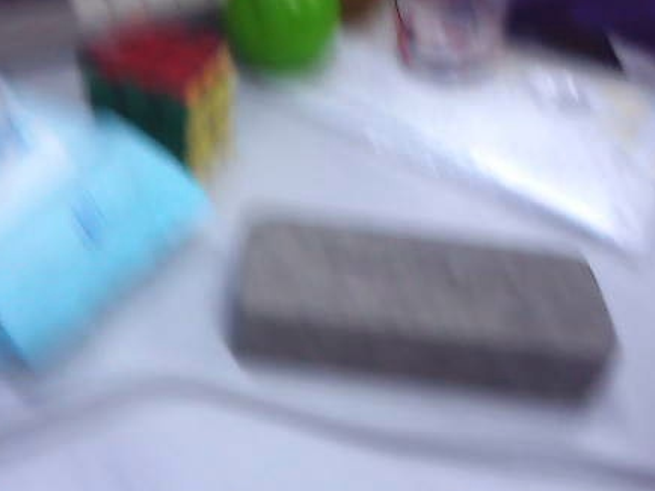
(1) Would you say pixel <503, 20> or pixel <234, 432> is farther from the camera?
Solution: Pixel <503, 20>
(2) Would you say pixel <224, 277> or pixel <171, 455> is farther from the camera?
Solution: Pixel <224, 277>
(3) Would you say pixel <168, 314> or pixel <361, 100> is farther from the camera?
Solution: Pixel <361, 100>
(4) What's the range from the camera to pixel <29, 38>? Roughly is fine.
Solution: 0.42 m
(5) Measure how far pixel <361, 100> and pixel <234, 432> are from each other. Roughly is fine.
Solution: 0.26 m
